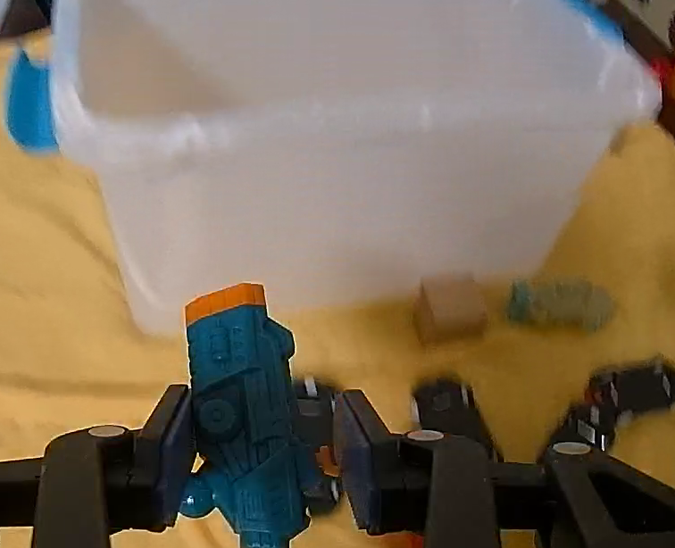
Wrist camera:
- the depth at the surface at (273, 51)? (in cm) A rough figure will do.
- Its depth is about 39 centimetres.
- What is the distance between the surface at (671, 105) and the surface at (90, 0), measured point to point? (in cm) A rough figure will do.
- Somewhere around 53 centimetres.
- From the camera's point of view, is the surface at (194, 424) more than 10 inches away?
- nope
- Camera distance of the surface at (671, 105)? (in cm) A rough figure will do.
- Roughly 58 centimetres.
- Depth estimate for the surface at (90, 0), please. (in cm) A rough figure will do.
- Its depth is about 30 centimetres.
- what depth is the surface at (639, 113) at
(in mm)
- Looks like 277 millimetres.
